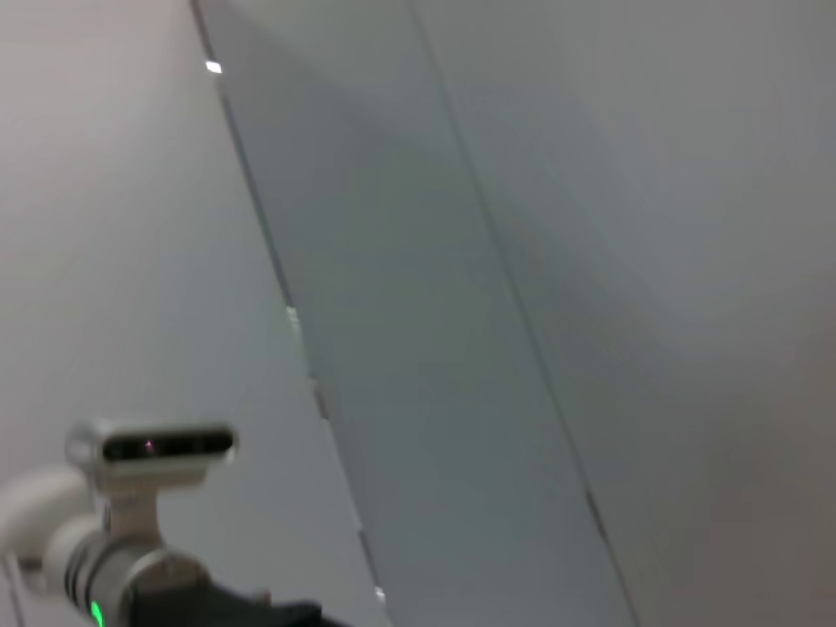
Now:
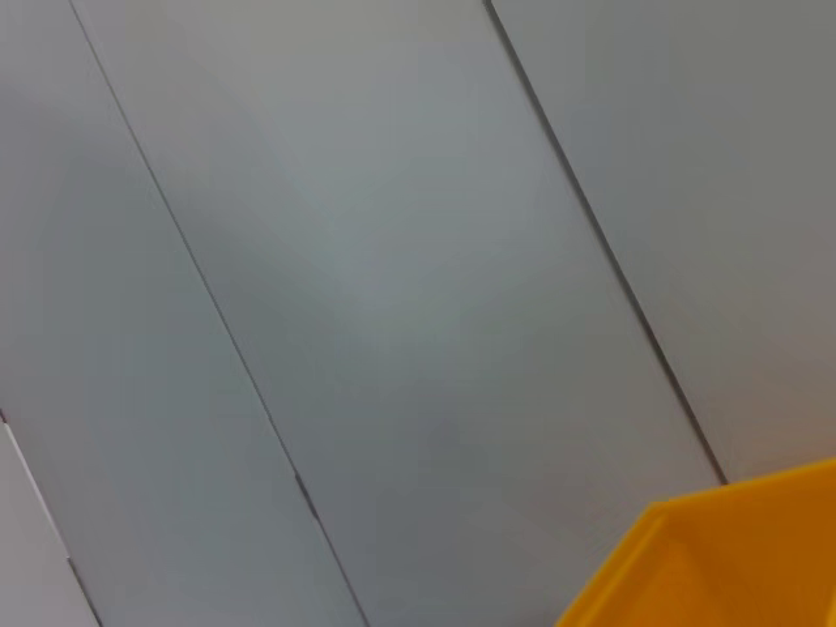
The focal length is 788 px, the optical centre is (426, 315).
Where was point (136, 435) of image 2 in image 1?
[435, 429]
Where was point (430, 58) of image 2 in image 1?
[795, 59]
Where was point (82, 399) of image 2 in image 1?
[389, 388]
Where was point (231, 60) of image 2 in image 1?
[564, 68]
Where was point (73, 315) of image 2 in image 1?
[388, 310]
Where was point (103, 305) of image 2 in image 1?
[415, 303]
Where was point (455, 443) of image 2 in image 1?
[782, 490]
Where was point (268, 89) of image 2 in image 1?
[600, 96]
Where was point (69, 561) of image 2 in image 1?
[361, 534]
